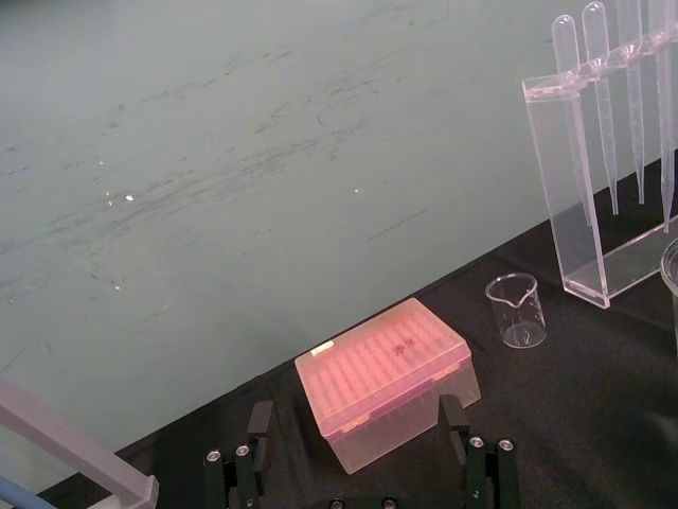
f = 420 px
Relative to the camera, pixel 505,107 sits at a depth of 0.698 metres.
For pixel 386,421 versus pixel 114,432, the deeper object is pixel 114,432.
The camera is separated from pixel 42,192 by 0.533 metres.
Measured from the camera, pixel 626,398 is 0.257 metres away.
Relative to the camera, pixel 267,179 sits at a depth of 0.613 metres.
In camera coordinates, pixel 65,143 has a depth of 0.525 metres.
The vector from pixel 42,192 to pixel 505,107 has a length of 0.697 metres.
